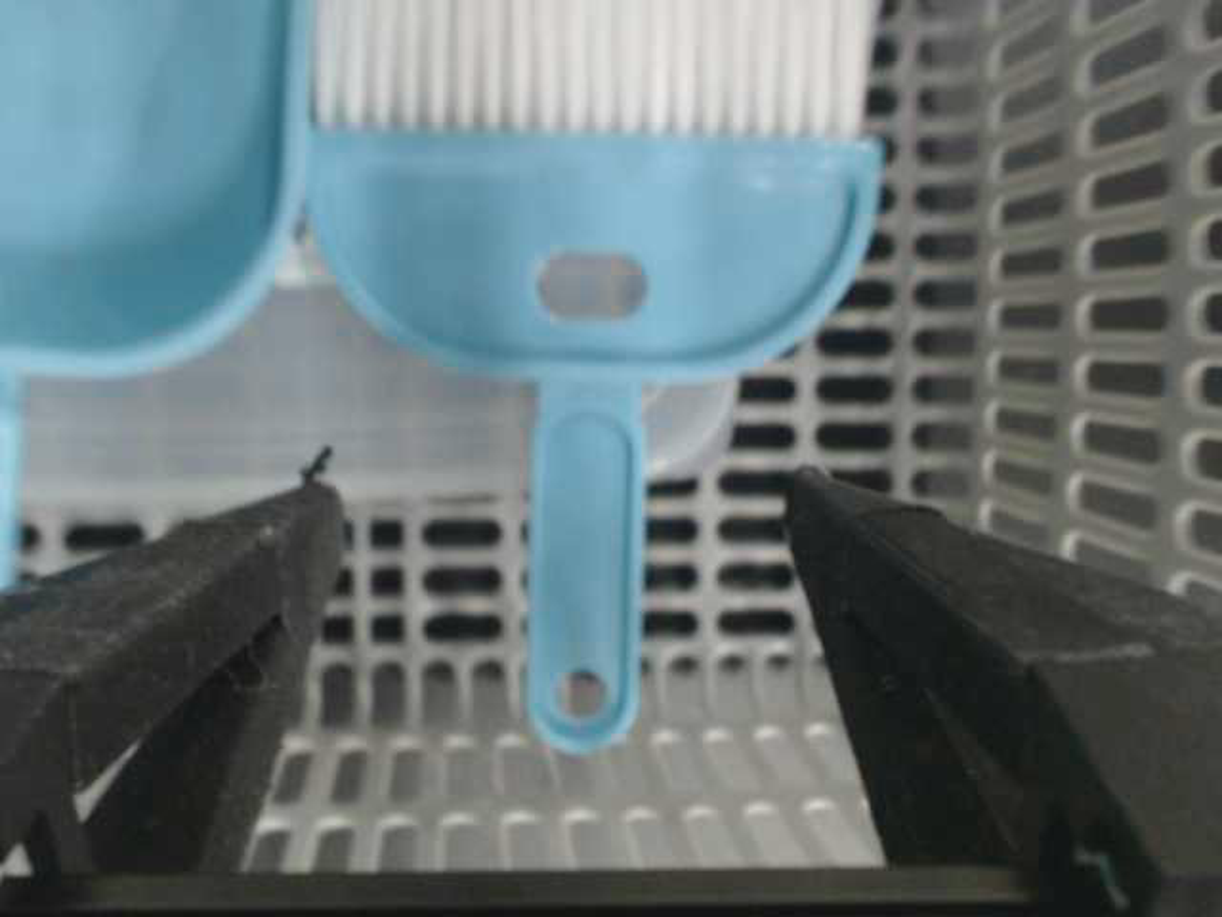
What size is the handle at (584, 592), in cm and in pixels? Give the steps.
Actual size ≈ 8.4 cm
Endpoints: (582, 751), (587, 383)
Apparent size = √((587 - 582)² + (751 - 383)²) = 368 px
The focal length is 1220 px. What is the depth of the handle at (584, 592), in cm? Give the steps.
Depth = focal length · actual size / apparent size = 1220 · 8.4 / 368 = 27.8 cm
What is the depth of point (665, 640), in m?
0.367
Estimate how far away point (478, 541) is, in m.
0.366
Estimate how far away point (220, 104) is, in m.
0.268
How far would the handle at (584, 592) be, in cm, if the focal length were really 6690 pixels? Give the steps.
Depth = focal length · actual size / apparent size = 6690 · 8.4 / 368 = 152.7 cm
